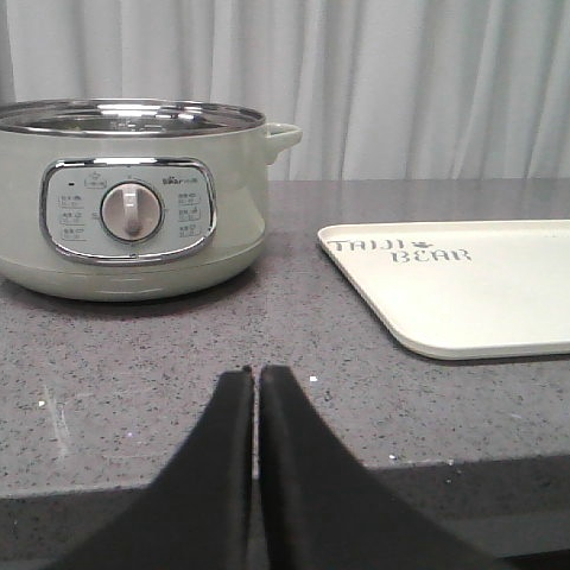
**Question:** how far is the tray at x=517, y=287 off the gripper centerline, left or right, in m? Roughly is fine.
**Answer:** 0.23m to the right.

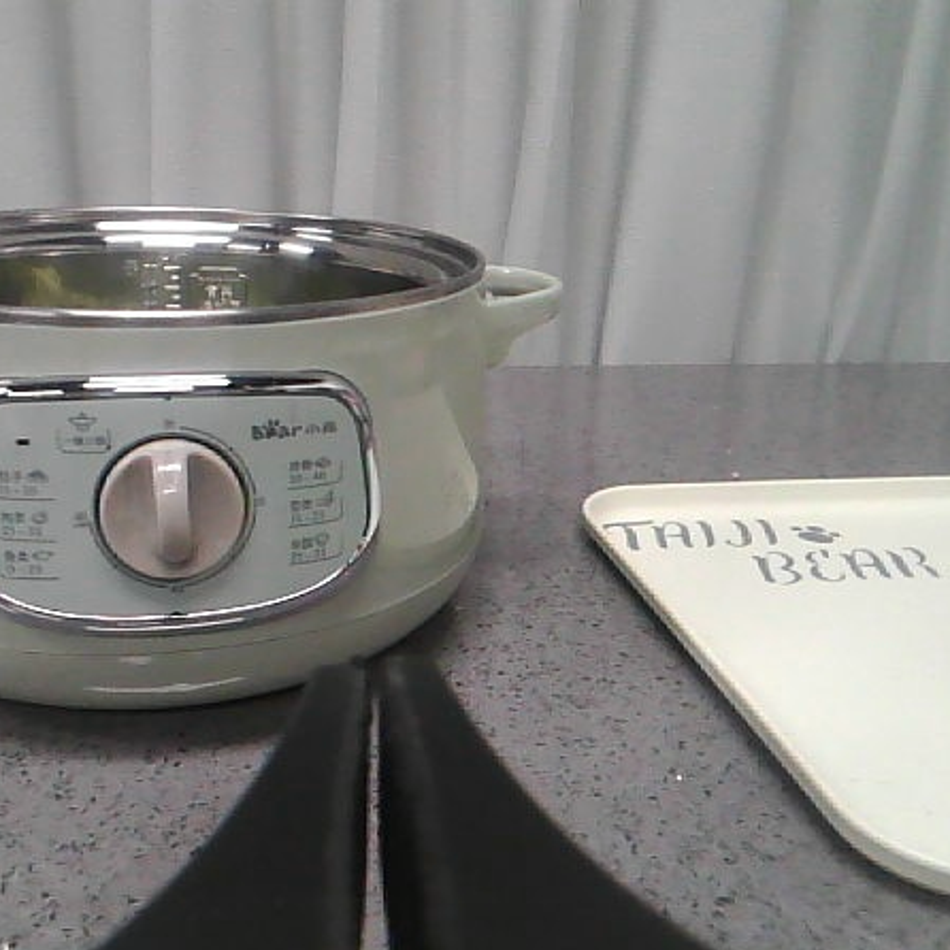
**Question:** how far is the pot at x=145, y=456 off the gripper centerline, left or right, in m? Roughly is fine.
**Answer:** 0.05m to the left.

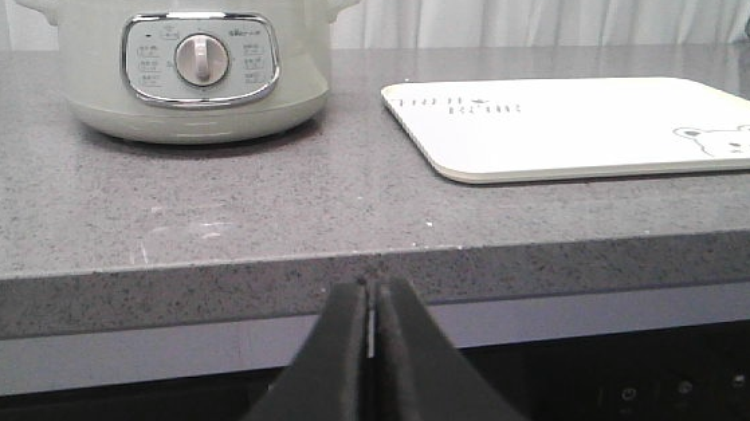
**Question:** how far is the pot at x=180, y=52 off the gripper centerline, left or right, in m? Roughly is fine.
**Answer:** 0.13m to the left.

